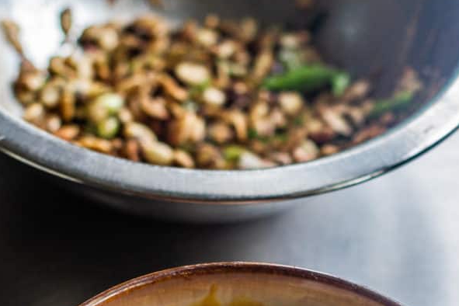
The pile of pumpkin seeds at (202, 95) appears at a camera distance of 590 millimeters.
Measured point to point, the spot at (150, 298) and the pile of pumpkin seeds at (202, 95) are 204 millimeters apart.
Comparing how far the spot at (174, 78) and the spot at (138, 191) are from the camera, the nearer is the spot at (138, 191).
